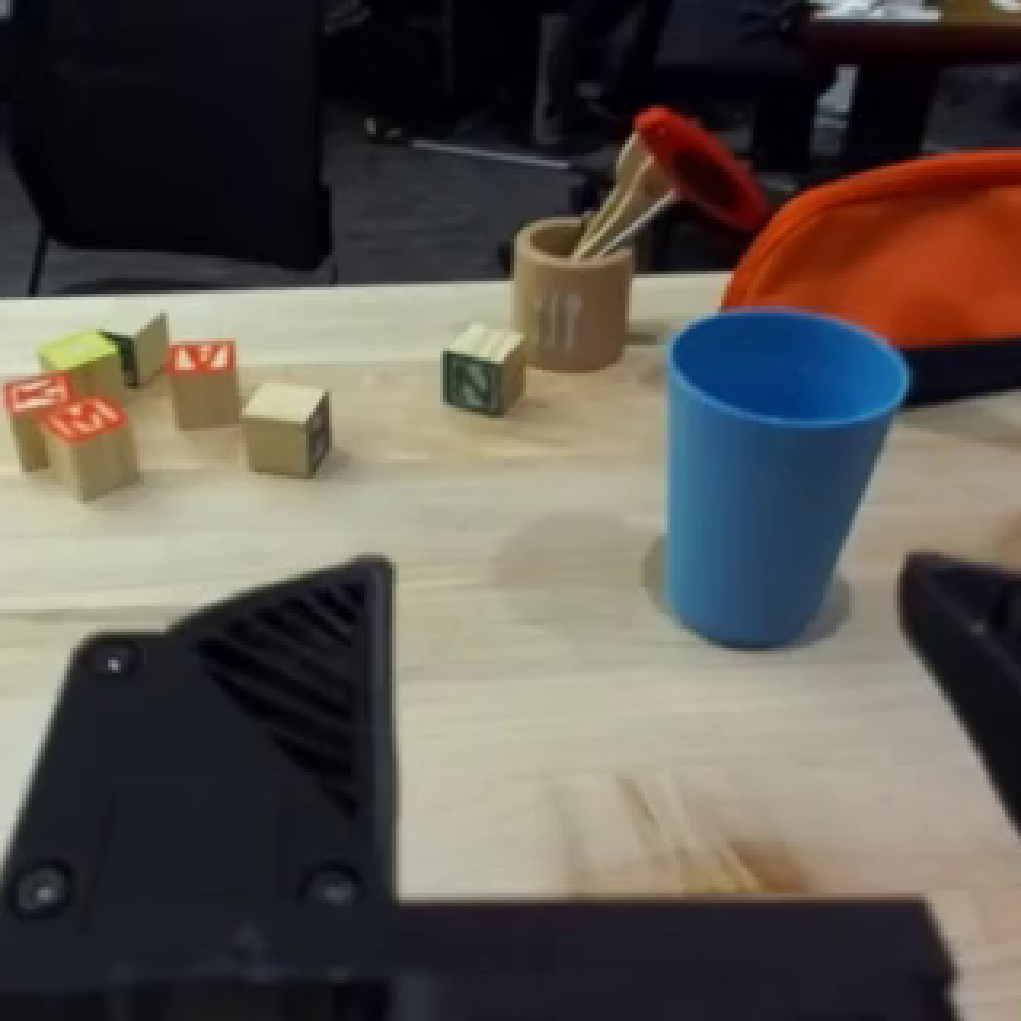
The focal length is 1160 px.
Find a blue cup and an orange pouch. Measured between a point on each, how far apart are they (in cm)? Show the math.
Blue cup: at (789, 378), depth ≈ 41.8 cm
Orange pouch: at (993, 253), depth ≈ 53.9 cm
Offset in the image plane ≈ 15.2 cm
Depth offset = 53.9 - 41.8 = 12.1 cm
Distance = √(offset in the image plane² + depth offset²) = √(15.2² + 12.1²) = 19.4 cm
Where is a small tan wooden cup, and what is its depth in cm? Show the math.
Pixel: (569, 314)
Opposite edges: (565, 371), (576, 219)
Span in the image = √((576 - 565)² + (371 - 219)²) = 152 px
True span ≈ 8.1 cm
Distance = focal length · true span / span in the image = 1160 · 8.1 / 152 = 61.8 cm
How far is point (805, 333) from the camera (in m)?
0.41
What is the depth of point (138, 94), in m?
1.55
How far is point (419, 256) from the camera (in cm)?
274.3
